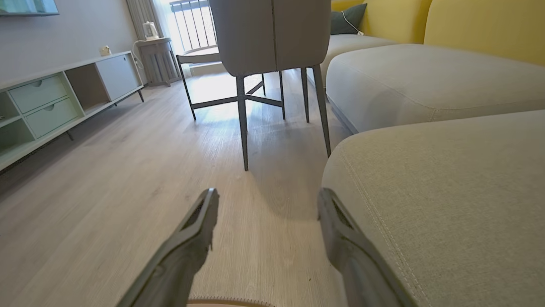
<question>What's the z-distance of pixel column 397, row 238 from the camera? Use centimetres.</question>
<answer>28.4 cm.</answer>
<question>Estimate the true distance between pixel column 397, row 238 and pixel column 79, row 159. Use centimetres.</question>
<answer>181.9 cm.</answer>
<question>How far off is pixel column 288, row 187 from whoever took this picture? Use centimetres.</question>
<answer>95.9 cm.</answer>
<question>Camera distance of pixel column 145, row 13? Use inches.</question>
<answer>126.1 in.</answer>
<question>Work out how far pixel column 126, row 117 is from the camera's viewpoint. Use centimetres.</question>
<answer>218.2 cm.</answer>
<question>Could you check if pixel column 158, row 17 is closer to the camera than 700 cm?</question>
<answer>Yes.</answer>
